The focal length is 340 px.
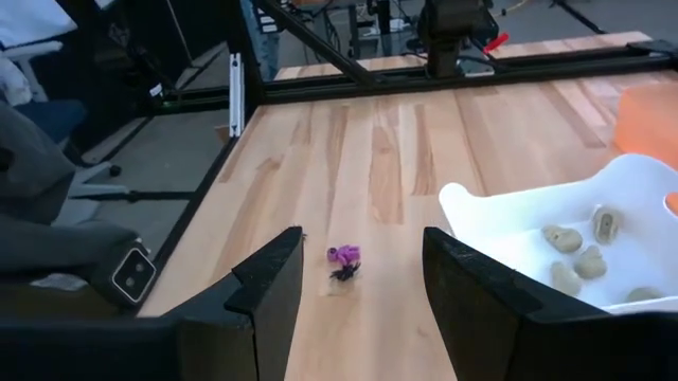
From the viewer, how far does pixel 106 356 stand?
34 millimetres

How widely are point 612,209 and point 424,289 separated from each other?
20.0 centimetres

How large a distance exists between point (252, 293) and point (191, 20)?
12.926 feet

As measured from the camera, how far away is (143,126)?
2.667 metres

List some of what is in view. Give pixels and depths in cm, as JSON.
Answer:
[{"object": "white tray", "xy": [499, 216], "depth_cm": 33.8}]

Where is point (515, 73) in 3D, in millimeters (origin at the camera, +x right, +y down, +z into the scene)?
(309, -201, 595)

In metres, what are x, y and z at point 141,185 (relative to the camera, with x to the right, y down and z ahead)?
(-1.149, -0.021, 2.020)

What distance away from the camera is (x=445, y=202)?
30.2 centimetres

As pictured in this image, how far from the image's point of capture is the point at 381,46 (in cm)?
260.1

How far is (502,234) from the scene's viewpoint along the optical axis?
35.1cm

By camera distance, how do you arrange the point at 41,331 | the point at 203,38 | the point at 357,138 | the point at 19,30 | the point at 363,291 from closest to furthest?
the point at 41,331 → the point at 363,291 → the point at 357,138 → the point at 19,30 → the point at 203,38

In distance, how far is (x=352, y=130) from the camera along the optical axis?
56.3 centimetres

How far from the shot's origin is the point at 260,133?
602 millimetres

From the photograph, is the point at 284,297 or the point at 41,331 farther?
the point at 284,297

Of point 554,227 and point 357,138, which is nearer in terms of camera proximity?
point 554,227

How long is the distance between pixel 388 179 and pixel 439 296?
370mm

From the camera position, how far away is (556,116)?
508mm

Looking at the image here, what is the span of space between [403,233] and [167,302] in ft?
0.850
